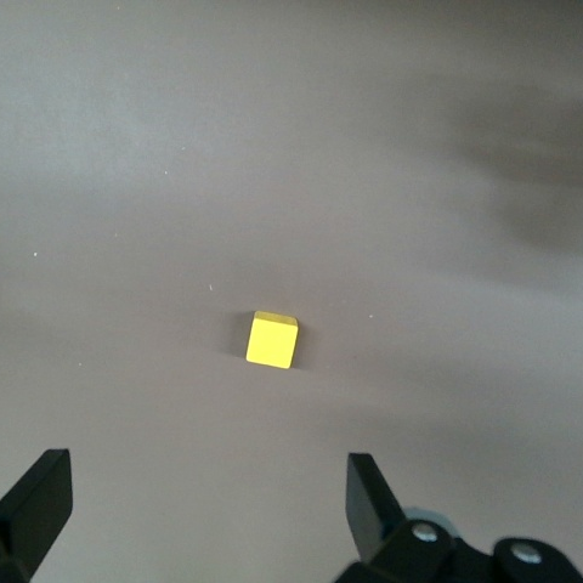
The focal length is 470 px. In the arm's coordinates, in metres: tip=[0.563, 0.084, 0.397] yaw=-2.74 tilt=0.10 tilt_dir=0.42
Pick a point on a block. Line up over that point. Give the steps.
Block: at (275, 330)
Spot straight below the gripper: (266, 304)
Gap right in the picture ≈ 0.012 m
Gap up in the picture ≈ -0.023 m
Picture right, in the arm's axes = (cos(yaw), sin(yaw)) = (cos(-2.74), sin(-2.74)) = (-0.920, -0.391)
Picture up, in the arm's axes = (-sin(yaw), cos(yaw)) = (0.391, -0.920)
Move = gap right × picture right + gap up × picture up = 0.012 × (-0.920, -0.391) + (-0.023) × (0.391, -0.920) = (-0.020, 0.016) m
New position = tip + move = (0.563, 0.084) + (-0.020, 0.016) = (0.543, 0.100) m
Length of the move = √((-0.020)² + 0.016²) = 0.026 m
Lined up already (within 0.02 m)? 0.026 ≥ 0.02, so no
